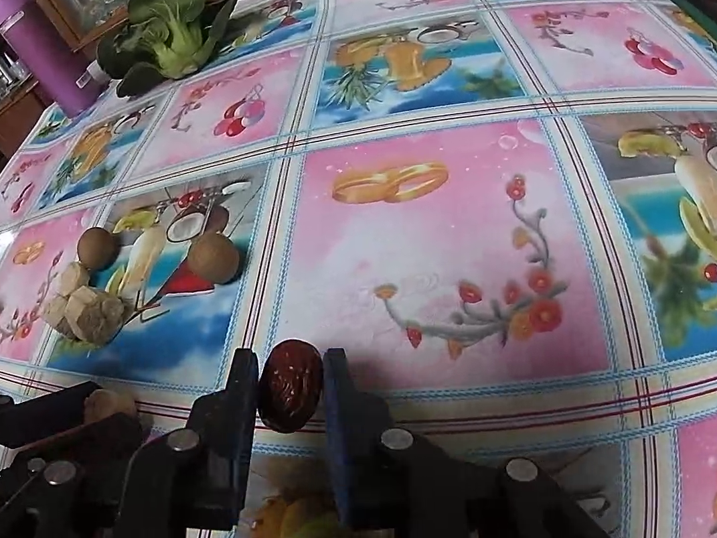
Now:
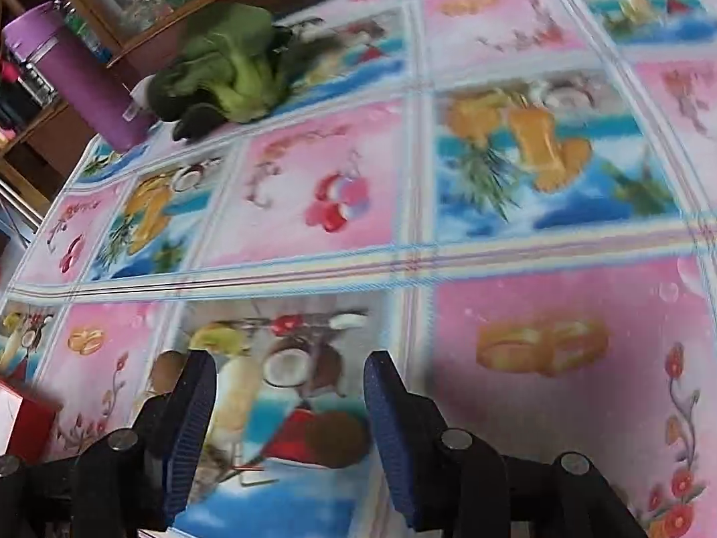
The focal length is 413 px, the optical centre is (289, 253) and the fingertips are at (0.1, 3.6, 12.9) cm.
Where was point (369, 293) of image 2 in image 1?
[253, 167]
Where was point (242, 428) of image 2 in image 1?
[145, 278]
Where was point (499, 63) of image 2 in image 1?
[389, 18]
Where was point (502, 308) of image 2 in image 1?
[356, 162]
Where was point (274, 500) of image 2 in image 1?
[165, 327]
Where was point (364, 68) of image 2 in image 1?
[279, 31]
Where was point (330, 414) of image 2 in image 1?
[216, 251]
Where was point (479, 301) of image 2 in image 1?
[338, 160]
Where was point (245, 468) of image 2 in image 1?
[145, 308]
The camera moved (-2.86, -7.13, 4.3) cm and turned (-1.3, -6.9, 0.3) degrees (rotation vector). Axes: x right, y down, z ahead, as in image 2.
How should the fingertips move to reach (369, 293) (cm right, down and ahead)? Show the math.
In image 1: (253, 167)
Lens distortion: small
Corrected for the turn = (253, 167) rotated by (1.3, 6.9, -0.3) degrees = (302, 158)
Disparity in y = 158 - 293 = -135 px
Pixels from centre = 158 - 253 = -95 px
Depth = (focal length · move down - pixels from centre · move ahead) / disparity = (413 · (-7.13) - (-95) · 4.3) / (-135) = (-2944.69 - (-408.5)) / (-135) = -2536.19 / (-135) = 18.8 cm
Right of the camera = (x - centre x) · depth / focal length = (369 - 289) · 18.8 / 413 = 3.6 cm
Down from the camera = (y - centre y) · depth / focal length = (293 - 253) · 18.8 / 413 = 1.8 cm
From the fingertips = (right, down, depth) - fingertips = (3.6, 1.8, 18.8) - (0.1, 3.6, 12.9) = (3.5, -1.8, 5.9) cm
Between the fingers? no
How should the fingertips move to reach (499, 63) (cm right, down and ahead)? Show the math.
In image 1: (389, 18)
Lens distortion: too large to triangulate
Depth ≈ 23.5 cm
Right of the camera ≈ 14.4 cm
Down from the camera ≈ -13.0 cm
From the fingertips = (right, down, depth) - fingertips = (14.4, -13.0, 23.5) - (0.1, 3.6, 12.9) = (14.3, -16.6, 10.6) cm
Between the fingers? no
